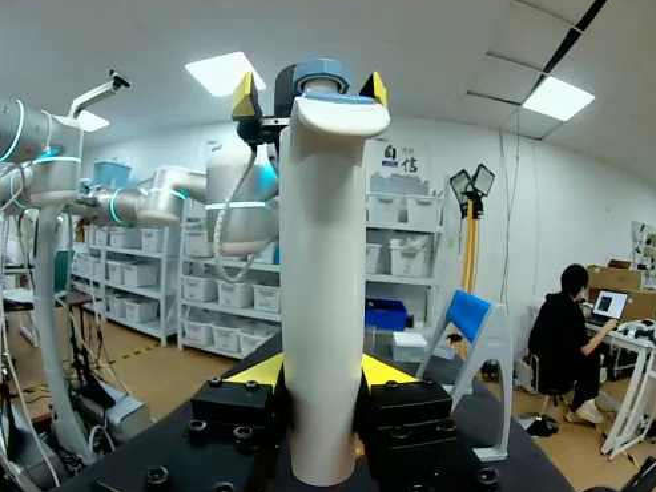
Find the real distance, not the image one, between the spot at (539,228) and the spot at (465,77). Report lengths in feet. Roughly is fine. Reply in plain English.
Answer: As the crow flies, the spot at (539,228) to the spot at (465,77) is 6 ft.
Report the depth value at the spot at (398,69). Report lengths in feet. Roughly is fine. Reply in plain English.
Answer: As far as I can tell, the spot at (398,69) is 6 ft from the camera.
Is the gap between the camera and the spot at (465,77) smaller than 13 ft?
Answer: Yep
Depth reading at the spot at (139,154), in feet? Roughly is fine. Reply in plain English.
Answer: The spot at (139,154) sits 11 ft from the camera.
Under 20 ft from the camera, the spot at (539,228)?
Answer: Yep
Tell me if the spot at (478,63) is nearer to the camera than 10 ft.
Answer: Yep
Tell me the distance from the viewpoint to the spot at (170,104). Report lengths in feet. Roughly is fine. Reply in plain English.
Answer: Along the camera's viewing axis, the spot at (170,104) is 8 ft out.
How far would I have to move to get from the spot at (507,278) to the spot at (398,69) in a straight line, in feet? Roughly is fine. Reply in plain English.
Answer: Going straight from the spot at (507,278) to the spot at (398,69) covers 7 ft.
